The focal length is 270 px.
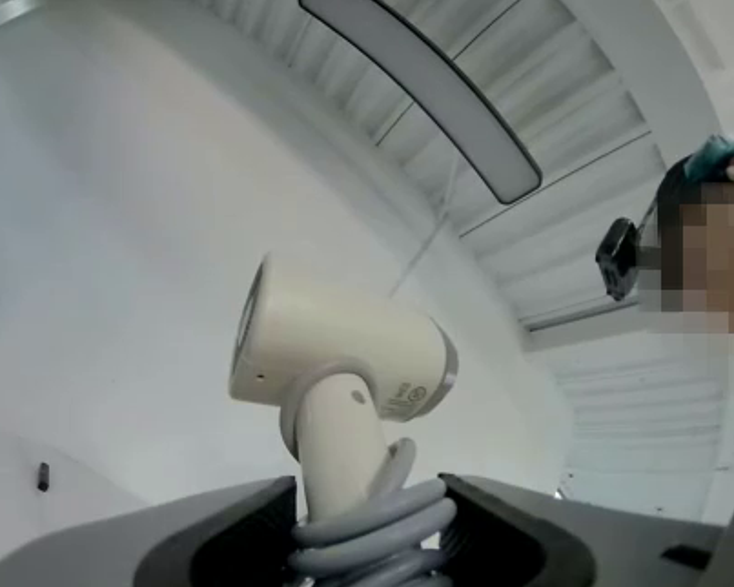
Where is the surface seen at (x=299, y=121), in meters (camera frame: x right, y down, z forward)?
(-0.391, -1.036, 1.541)

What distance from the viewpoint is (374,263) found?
1331 millimetres

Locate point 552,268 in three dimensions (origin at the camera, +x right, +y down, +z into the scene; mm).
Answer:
(1169, -192, 1575)

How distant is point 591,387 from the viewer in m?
1.672

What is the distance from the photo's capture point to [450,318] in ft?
4.748

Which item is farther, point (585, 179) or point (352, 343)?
point (585, 179)

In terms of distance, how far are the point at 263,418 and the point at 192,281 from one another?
1.766 ft

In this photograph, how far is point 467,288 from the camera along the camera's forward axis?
1629 mm

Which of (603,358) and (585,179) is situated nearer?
(585,179)

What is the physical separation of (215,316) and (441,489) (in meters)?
0.973

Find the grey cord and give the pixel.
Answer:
(367,582)

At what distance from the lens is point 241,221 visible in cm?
108.1

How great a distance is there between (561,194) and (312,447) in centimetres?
174.5

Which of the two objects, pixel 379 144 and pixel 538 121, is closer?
pixel 538 121

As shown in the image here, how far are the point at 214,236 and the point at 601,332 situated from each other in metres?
2.202

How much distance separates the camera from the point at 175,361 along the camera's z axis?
29.64 inches

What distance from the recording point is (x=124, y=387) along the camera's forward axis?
0.642 metres

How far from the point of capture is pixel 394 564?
55 millimetres
